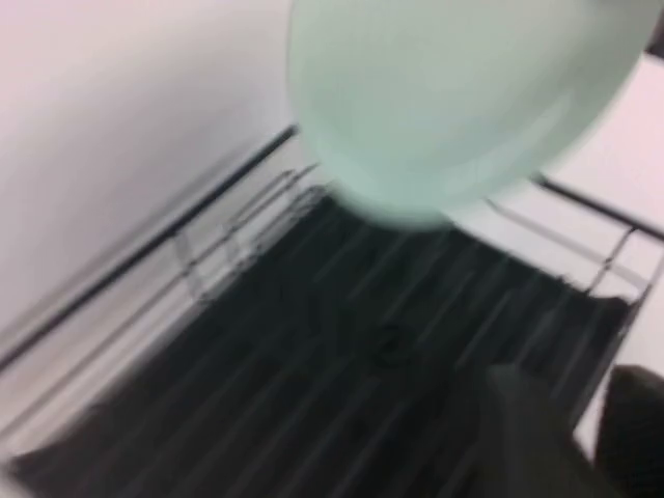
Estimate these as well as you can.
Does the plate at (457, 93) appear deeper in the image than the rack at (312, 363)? no
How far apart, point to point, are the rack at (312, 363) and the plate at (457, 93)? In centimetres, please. 27.6 centimetres
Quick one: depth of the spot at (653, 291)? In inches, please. I'd estimate 23.1 inches.
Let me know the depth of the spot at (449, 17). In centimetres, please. The depth is 28.4 centimetres.
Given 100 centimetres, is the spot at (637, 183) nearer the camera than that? yes
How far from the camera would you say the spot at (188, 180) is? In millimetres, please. I'd say 563 millimetres.
